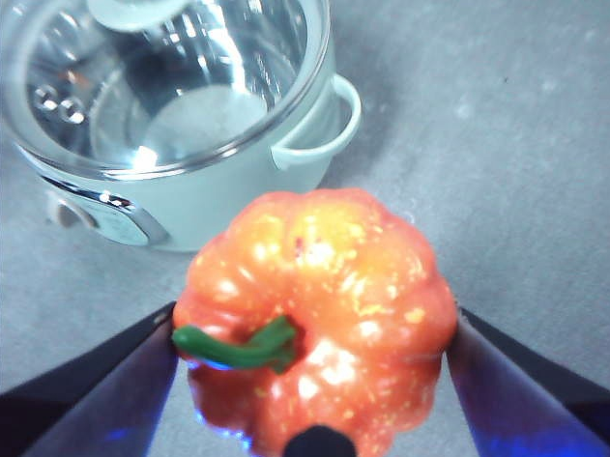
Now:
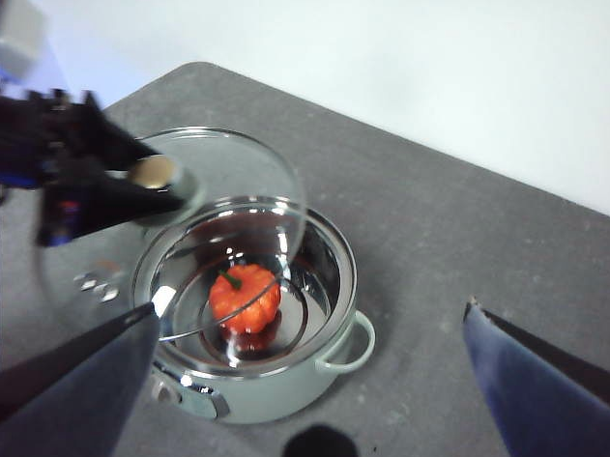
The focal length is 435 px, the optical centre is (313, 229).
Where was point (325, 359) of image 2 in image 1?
[286, 146]
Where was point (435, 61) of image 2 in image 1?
out of view
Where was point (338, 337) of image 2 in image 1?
[304, 113]
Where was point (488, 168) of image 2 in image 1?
out of view
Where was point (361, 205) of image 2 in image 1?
out of view
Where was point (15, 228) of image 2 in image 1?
out of view
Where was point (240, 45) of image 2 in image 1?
out of view
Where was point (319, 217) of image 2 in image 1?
out of view
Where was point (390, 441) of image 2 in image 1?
hidden
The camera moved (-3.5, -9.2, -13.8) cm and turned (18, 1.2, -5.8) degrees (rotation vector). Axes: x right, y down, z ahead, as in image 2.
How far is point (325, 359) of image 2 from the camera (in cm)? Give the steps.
Same point in image 1: (286, 146)
Lens distortion: small
With the camera's turn undone = (286, 146) rotated by (-18, -1.2, 5.8) degrees = (279, 281)
Parallax in y = 281 - 359 = -78 px
Pixels from centre = 281 - 229 = 52 px
Depth = (focal length · move down - pixels from centre · move ahead) / parallax = (435 · (-9.2) - 52 · (-13.8)) / (-78) = (-4002 - (-717.6)) / (-78) = -3284.4 / (-78) = 42.1 cm
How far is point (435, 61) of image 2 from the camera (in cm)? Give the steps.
Same point in image 1: out of view, so can't triangulate
Depth ≈ 71.7 cm
